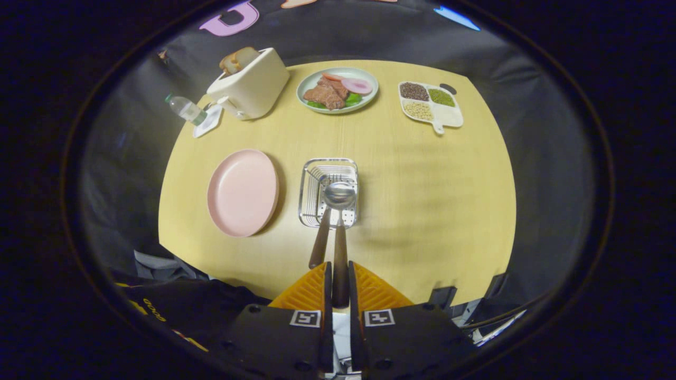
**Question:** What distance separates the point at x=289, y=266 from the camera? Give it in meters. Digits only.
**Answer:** 0.314

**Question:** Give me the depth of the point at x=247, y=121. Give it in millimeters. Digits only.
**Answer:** 392

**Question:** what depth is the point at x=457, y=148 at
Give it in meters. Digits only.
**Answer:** 0.312

